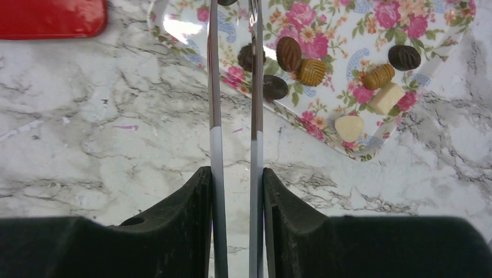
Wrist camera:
Input: how wide would u say the chocolate near (288,53) is
[1] 2.5 cm [2] 1.3 cm
Output: 1
Input: Depth to the chocolate near (288,53), please.
[1] 17.7 cm [2] 8.5 cm [3] 25.6 cm [4] 12.3 cm
Output: 3
Input: The tray near (325,35) is how far from the camera?
[1] 27.0 cm [2] 14.2 cm [3] 7.5 cm [4] 51.2 cm
Output: 1
